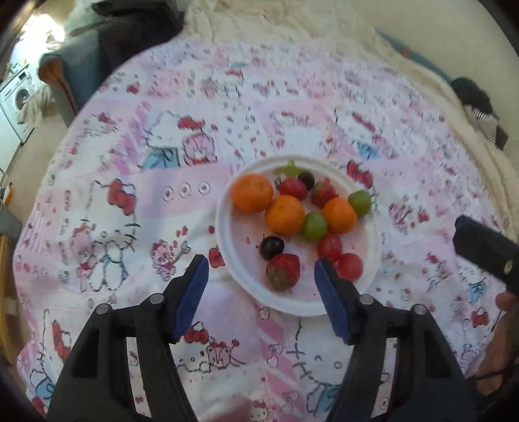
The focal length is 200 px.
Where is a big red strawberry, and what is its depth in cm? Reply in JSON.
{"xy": [283, 268], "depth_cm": 18.1}
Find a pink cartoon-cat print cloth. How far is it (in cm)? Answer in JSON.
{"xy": [139, 172], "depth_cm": 21.0}
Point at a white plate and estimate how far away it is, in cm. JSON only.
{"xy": [240, 233], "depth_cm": 21.5}
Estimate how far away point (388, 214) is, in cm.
25.4
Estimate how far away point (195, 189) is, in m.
0.222
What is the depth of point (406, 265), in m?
0.207
